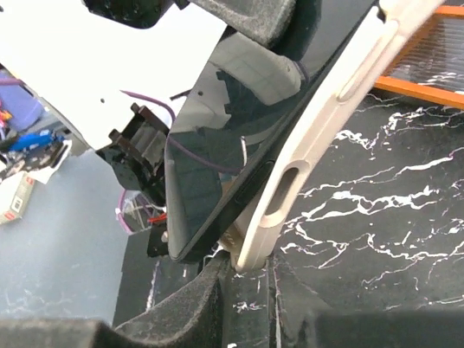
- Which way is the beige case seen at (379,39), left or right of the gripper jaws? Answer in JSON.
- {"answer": "right"}
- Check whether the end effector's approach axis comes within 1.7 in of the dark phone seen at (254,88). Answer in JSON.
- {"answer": false}
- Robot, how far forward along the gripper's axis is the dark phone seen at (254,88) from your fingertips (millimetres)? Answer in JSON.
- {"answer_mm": 12}
